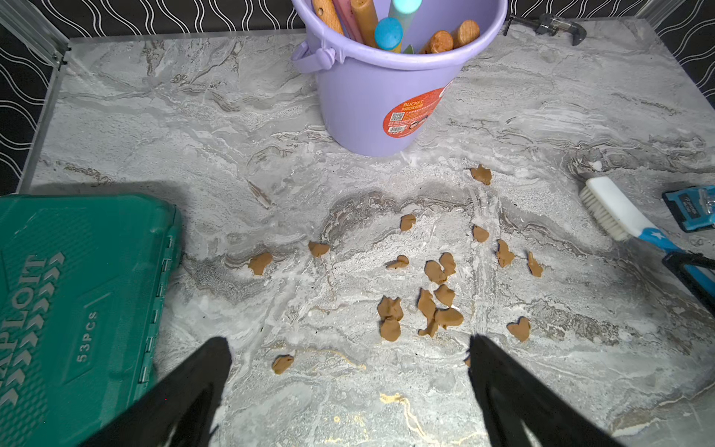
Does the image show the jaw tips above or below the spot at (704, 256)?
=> below
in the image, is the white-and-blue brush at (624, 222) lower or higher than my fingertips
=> higher
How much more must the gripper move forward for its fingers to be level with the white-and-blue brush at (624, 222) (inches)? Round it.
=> 9in
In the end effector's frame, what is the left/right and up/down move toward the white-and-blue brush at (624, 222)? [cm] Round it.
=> right 35cm, then down 7cm
